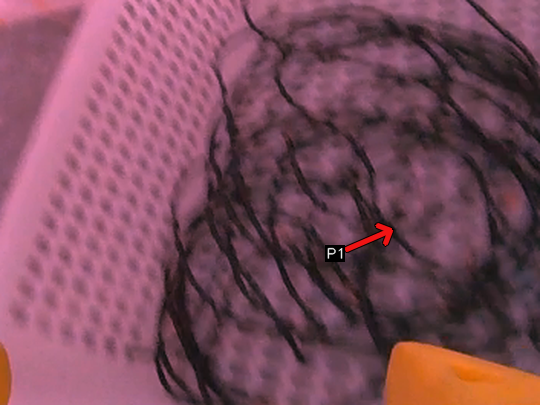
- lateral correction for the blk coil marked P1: right
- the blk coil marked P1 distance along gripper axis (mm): 168
